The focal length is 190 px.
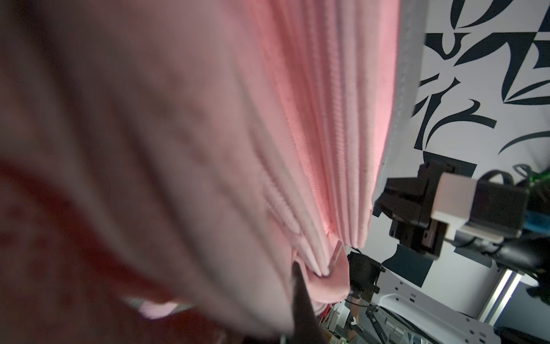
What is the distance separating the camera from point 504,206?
0.409ft

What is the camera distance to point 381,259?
734 millimetres

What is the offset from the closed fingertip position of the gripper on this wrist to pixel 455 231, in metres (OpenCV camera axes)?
(0.171, 0.010, 0.094)

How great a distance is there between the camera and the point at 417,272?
0.668 meters

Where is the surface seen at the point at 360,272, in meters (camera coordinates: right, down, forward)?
(0.177, 0.222, 0.425)

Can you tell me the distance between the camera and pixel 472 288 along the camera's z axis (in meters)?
0.589

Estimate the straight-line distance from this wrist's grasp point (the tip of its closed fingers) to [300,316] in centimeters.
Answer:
3.6

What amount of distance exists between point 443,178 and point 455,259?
67.3 cm

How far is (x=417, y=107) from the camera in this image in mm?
627

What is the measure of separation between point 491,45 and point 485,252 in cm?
63.1

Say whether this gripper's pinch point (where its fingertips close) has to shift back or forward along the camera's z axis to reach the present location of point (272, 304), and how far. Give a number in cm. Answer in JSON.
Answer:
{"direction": "back", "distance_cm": 2.7}

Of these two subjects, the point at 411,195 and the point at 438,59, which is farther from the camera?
the point at 438,59

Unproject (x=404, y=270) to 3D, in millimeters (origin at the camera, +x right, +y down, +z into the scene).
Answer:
(444, 352, 691)

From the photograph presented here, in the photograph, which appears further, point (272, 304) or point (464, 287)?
point (464, 287)

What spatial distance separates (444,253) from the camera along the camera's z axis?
62.2cm

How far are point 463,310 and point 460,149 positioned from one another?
0.474 metres

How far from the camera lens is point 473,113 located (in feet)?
1.818

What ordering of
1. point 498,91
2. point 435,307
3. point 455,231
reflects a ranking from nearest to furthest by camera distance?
point 455,231 → point 435,307 → point 498,91

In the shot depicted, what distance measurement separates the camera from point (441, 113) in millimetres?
595

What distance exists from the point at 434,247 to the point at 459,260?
61.2 cm

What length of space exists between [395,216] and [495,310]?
0.671 meters

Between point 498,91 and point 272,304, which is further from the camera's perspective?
point 498,91

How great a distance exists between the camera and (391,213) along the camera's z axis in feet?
0.720

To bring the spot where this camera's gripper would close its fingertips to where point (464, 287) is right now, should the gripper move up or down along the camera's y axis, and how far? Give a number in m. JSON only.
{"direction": "down", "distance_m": 0.307}

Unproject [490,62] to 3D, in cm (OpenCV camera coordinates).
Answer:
(57.7, -26.5, 52.7)

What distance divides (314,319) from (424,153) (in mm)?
735

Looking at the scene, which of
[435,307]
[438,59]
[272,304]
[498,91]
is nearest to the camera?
[272,304]
